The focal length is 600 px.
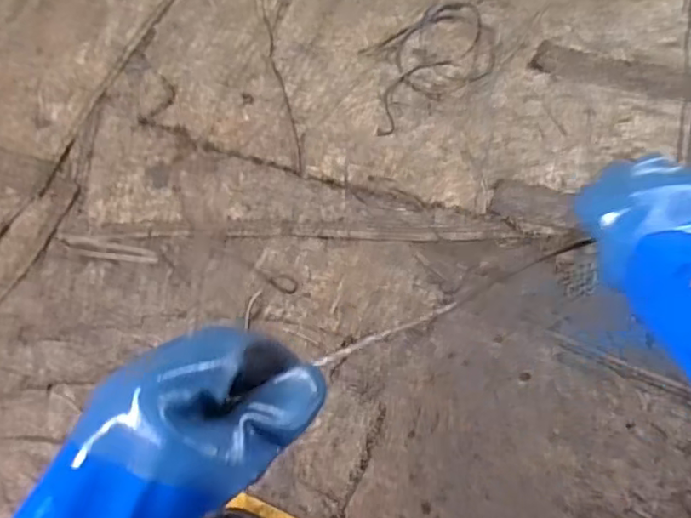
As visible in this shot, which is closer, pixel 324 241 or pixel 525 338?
pixel 525 338

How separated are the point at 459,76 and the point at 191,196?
52.6 centimetres

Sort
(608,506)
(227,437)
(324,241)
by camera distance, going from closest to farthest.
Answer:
(227,437) → (608,506) → (324,241)

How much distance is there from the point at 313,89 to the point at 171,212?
344mm

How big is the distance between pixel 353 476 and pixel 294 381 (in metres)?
0.55

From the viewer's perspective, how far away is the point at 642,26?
3.735 ft

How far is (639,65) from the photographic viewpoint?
1080 mm

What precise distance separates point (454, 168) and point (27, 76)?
81.6cm

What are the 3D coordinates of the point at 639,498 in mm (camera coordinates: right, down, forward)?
(391, 318, 789)

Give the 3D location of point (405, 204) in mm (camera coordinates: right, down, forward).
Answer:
(99, -89, 982)

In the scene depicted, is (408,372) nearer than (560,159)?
Yes

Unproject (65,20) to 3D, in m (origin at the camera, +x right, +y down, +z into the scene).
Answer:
(-0.553, -0.470, 1.190)

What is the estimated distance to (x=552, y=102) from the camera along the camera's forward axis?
1067 millimetres

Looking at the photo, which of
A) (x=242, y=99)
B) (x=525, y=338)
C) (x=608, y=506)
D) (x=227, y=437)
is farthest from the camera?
(x=242, y=99)

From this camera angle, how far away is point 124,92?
1116 mm

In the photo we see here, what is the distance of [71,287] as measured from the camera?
37.12 inches

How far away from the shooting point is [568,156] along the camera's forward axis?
1015 mm

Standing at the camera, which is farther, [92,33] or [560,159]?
[92,33]

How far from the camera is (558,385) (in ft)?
2.79

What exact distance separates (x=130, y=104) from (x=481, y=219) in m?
0.67

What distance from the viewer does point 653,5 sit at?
1.16m

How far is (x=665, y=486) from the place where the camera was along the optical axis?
790 mm

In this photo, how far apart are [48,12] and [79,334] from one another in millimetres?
697
